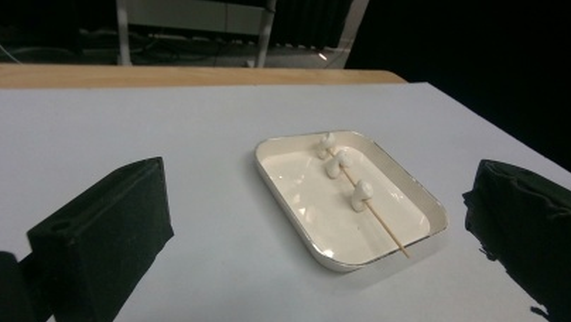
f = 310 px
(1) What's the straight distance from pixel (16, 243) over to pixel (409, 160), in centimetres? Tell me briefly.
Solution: Taking depth into account, pixel (16, 243) and pixel (409, 160) are 37.2 cm apart.
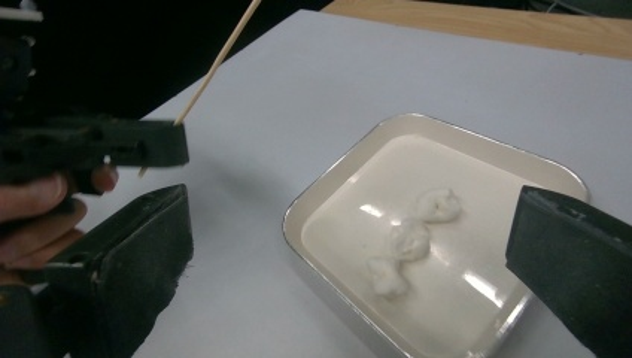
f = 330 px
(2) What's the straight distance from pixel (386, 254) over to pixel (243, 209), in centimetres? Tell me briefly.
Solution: Taking depth into account, pixel (386, 254) and pixel (243, 209) are 13.0 cm apart.
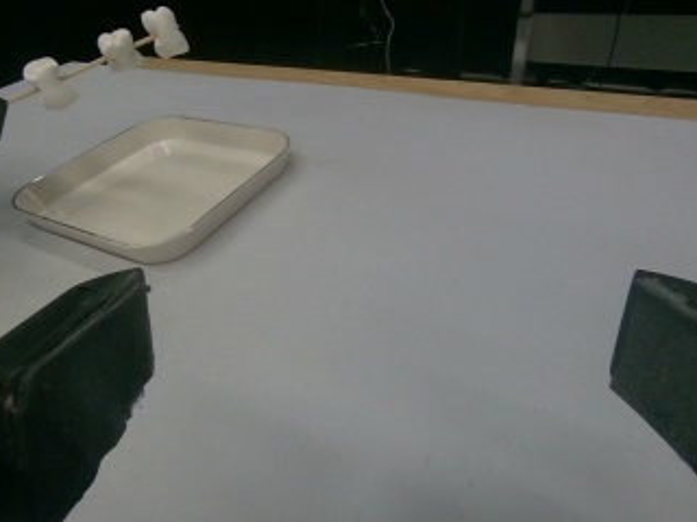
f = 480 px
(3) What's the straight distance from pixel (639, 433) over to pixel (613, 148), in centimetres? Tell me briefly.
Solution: Taking depth into account, pixel (639, 433) and pixel (613, 148) are 22.4 cm apart.
